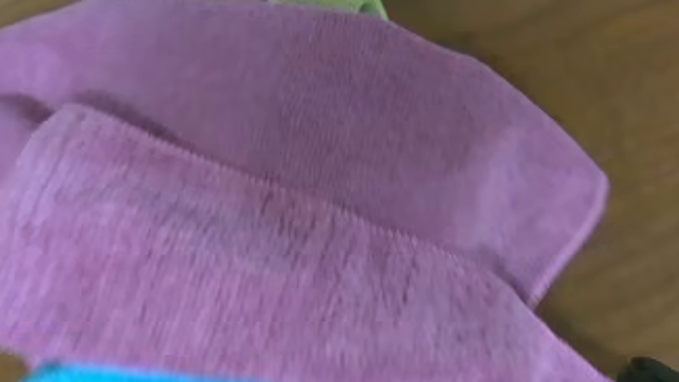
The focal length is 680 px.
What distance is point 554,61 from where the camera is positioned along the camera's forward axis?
322 millimetres

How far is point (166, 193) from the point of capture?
22.3cm

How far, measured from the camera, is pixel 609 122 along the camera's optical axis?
31.4 cm

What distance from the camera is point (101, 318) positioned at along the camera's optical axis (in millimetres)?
223

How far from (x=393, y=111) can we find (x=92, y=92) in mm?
111

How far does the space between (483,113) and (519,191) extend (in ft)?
0.10

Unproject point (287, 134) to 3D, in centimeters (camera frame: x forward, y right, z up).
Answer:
(23.0, -1.8, 1.9)

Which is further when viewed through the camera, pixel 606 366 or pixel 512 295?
pixel 606 366

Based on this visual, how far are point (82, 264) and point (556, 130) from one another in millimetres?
175

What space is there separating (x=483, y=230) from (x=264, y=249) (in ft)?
0.26

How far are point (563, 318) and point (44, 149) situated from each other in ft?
0.70

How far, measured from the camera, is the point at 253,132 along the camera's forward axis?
230 mm

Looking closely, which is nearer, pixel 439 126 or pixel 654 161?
pixel 439 126

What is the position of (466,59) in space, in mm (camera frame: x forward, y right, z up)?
(247, 45, 48)

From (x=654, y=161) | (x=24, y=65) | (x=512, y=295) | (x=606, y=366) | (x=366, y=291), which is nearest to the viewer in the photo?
(x=366, y=291)

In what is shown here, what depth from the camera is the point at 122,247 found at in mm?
223

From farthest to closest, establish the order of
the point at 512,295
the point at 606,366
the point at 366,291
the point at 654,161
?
1. the point at 654,161
2. the point at 606,366
3. the point at 512,295
4. the point at 366,291

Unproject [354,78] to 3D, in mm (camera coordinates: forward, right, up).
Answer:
(239, 5, 40)

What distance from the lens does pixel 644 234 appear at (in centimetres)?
30.0

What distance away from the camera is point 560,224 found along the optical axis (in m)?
0.26

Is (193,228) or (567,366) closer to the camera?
(193,228)

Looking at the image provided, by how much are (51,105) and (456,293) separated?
16.4cm

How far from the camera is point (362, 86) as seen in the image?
238 millimetres
